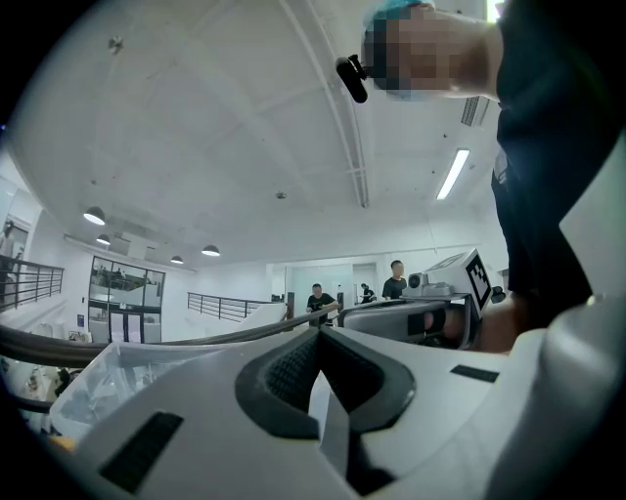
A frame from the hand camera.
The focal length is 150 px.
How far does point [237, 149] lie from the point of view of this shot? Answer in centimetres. 211.0 centimetres
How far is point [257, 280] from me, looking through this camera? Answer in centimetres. 453.9 centimetres
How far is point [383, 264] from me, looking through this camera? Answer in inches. 182.3 inches
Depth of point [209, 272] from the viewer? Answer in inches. 210.0 inches
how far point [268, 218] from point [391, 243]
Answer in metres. 3.549 metres
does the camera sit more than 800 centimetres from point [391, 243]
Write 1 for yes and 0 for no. 0
